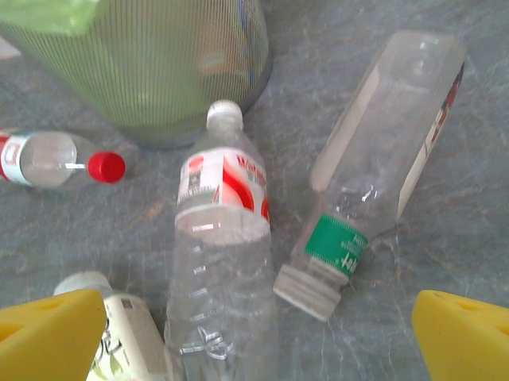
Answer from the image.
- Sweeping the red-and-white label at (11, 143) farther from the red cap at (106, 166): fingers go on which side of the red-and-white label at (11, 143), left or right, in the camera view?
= right
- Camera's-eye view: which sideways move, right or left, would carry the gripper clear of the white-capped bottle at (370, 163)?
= left
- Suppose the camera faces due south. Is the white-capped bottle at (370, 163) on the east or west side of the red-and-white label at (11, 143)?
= west
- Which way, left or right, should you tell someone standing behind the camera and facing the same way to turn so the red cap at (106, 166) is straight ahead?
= left
